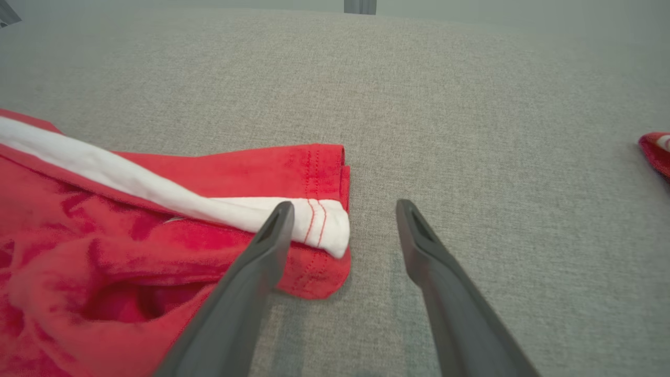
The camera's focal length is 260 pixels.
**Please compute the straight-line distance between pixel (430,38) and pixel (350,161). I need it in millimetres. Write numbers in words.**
One hundred eighty-seven millimetres.

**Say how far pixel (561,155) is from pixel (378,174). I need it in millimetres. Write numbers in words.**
One hundred twenty-seven millimetres.

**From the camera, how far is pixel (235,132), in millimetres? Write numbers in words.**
One hundred eighty-six millimetres.

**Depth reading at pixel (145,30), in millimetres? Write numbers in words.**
Three hundred two millimetres.

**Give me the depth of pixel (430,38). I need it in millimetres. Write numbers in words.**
Two hundred sixty-one millimetres.

